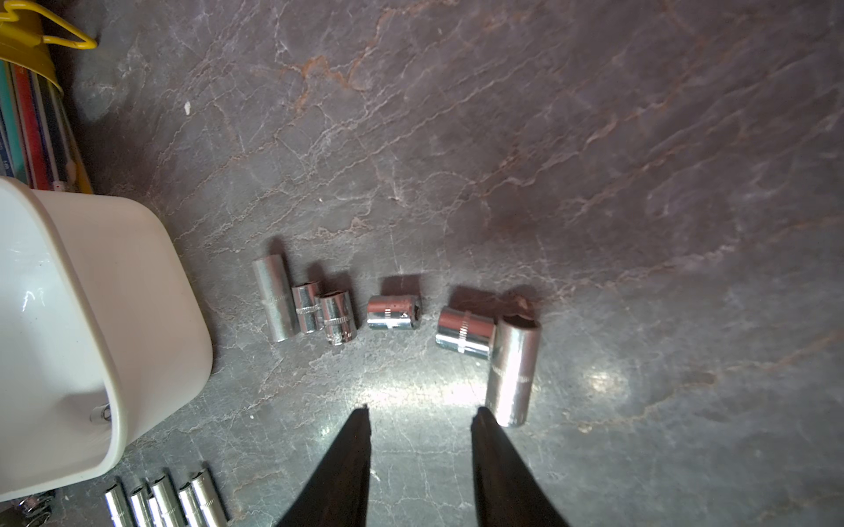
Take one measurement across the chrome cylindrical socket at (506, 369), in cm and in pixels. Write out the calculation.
True size ≈ 1.9 cm
Edges: (490, 367), (533, 374)
Size in pixels = sqrt((533 - 490)^2 + (374 - 367)^2) = 44 px
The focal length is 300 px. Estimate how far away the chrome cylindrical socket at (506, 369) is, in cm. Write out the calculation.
Depth = focal length * true size / size in pixels = 300 * 1.9 / 44 = 13.0 cm
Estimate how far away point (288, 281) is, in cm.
18.6
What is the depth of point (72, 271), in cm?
14.6
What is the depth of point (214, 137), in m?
0.188
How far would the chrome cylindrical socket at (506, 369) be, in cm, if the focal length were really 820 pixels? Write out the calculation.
Depth = focal length * true size / size in pixels = 820 * 1.9 / 44 = 35.4 cm
